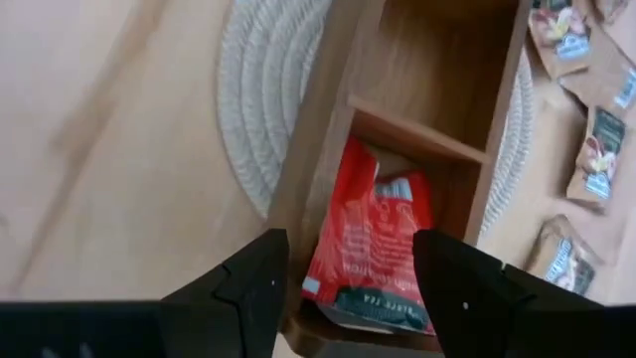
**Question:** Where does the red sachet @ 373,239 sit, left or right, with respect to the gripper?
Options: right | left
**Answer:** right

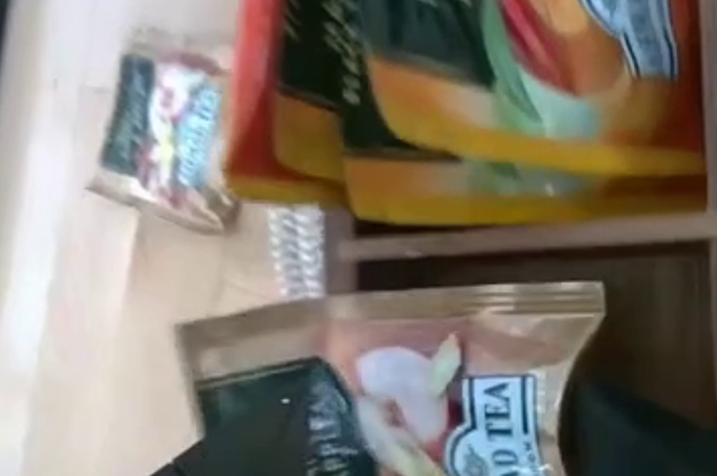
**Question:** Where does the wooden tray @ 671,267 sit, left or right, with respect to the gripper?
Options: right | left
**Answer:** right

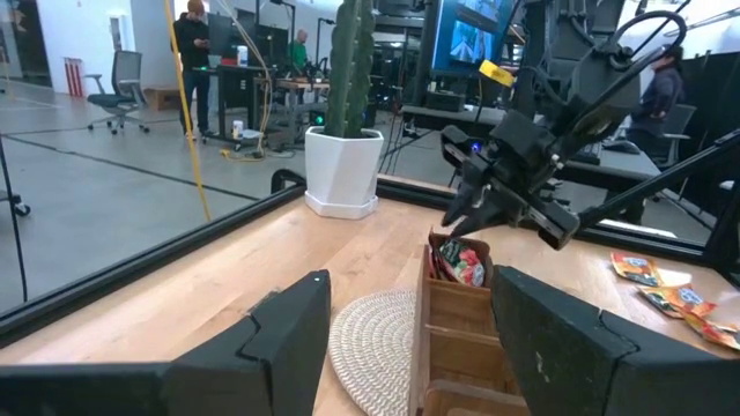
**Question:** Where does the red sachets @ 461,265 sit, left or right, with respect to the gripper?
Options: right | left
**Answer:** right

